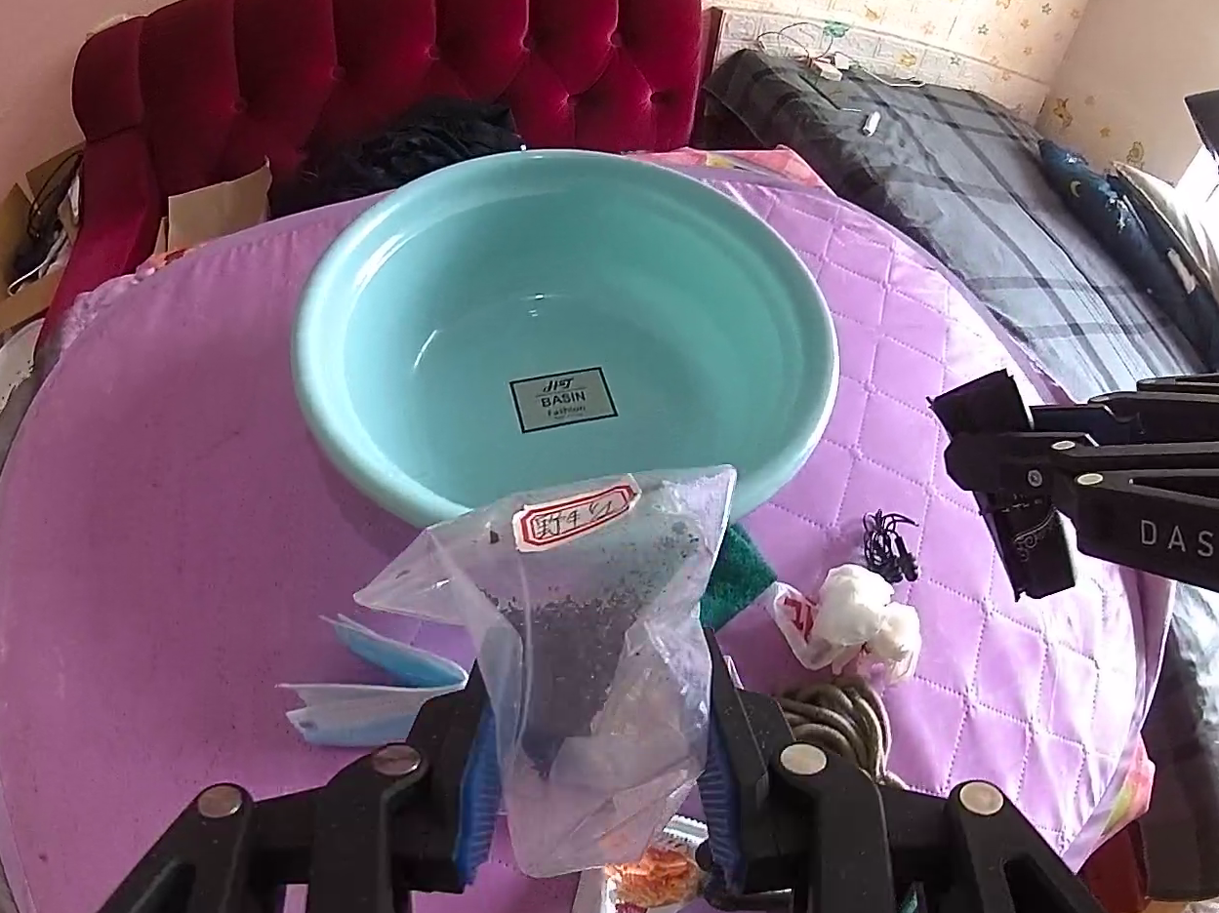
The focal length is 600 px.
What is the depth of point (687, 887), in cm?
21.8
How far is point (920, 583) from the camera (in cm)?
32.0
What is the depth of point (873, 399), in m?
0.383
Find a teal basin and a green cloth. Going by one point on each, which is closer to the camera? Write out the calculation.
Teal basin: pixel (520, 321), depth ≈ 38.2 cm
Green cloth: pixel (738, 576), depth ≈ 31.0 cm
Depths: 31.0 < 38.2
Closer to the camera: green cloth
